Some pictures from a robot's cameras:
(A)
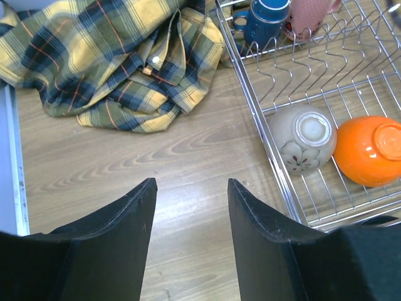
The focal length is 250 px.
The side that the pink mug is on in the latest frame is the right.
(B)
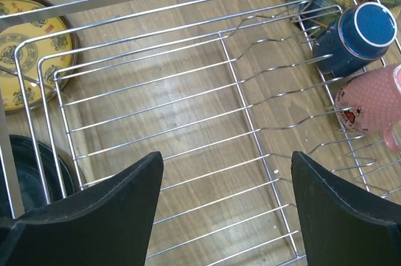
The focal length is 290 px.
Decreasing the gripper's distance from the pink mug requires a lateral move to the right.
